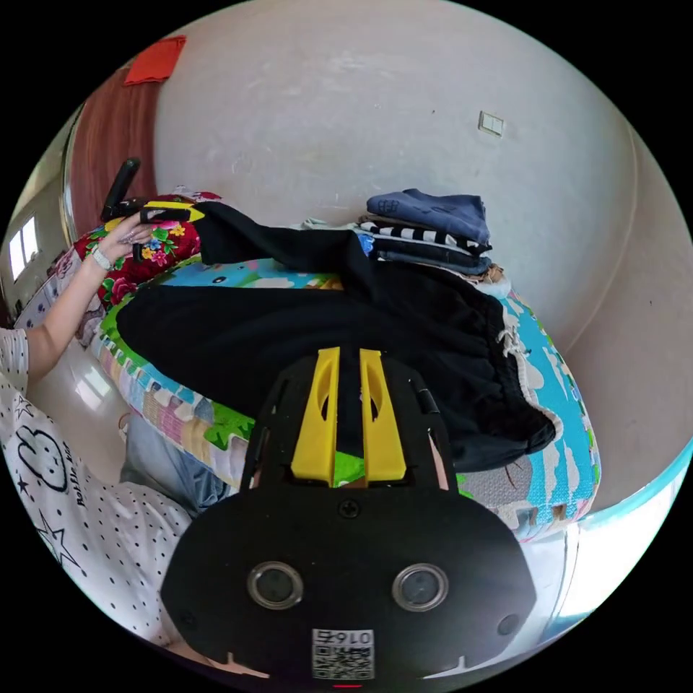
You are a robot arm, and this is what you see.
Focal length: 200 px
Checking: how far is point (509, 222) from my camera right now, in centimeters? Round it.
81 centimeters

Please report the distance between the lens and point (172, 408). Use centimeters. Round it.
31 centimeters

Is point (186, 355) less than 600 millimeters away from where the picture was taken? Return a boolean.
true

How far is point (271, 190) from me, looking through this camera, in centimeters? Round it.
101 centimeters

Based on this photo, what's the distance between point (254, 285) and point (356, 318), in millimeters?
423 millimeters

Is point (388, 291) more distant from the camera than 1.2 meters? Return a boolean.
false

